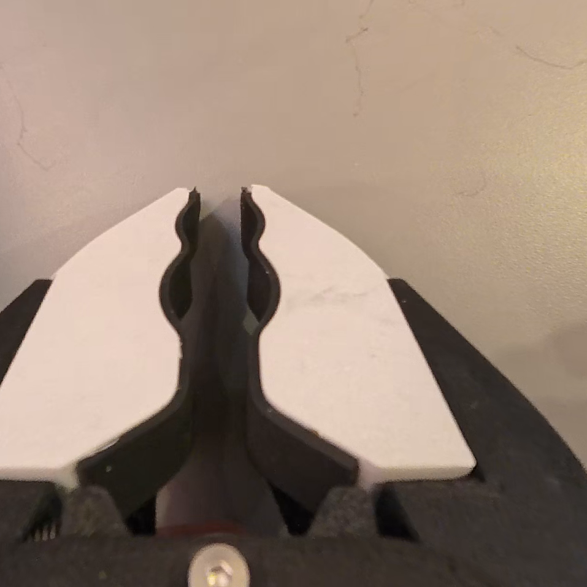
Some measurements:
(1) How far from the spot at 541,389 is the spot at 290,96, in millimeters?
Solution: roughly 107 mm
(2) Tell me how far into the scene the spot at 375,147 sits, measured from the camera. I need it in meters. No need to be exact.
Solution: roughly 0.15 m
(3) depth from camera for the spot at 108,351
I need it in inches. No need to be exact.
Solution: roughly 3 in
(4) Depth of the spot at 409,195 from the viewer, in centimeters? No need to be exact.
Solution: roughly 15 cm
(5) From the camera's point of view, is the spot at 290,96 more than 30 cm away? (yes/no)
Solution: no
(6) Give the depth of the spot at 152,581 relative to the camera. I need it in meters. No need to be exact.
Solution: roughly 0.05 m
